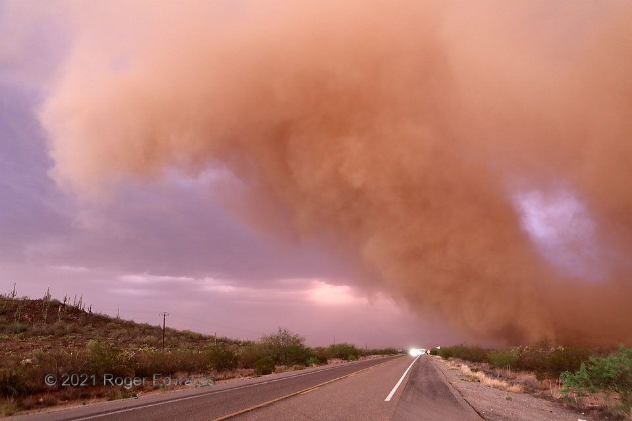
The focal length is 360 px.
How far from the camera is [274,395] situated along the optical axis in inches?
398

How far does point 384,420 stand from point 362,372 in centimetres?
1520

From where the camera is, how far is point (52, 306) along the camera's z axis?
4853cm

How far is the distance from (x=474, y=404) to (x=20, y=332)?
4281cm

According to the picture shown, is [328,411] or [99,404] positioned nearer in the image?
[328,411]

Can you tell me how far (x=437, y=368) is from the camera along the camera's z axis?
28969 millimetres

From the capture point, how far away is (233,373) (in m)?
20.3

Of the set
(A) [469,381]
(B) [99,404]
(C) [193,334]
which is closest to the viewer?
(B) [99,404]

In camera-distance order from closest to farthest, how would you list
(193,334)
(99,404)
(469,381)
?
(99,404) → (469,381) → (193,334)

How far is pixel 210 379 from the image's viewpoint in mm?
16906

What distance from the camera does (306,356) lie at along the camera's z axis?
110 feet

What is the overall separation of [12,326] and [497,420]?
4522 cm

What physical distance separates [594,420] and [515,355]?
20521mm

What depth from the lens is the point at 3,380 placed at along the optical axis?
395 inches

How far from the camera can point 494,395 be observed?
13.2 metres

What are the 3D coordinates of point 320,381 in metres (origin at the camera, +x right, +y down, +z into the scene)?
(0.17, 6.94, 14.76)

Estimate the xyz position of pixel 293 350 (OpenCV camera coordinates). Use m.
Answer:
(-1.90, 12.11, 31.44)

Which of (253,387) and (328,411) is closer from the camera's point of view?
(328,411)

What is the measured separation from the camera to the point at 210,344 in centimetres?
4769

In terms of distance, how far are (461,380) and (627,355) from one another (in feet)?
34.2

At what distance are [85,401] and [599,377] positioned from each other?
14.6 m

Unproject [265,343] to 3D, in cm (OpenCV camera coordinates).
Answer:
(-429, 1131, 3111)

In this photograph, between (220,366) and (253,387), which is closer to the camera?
(253,387)
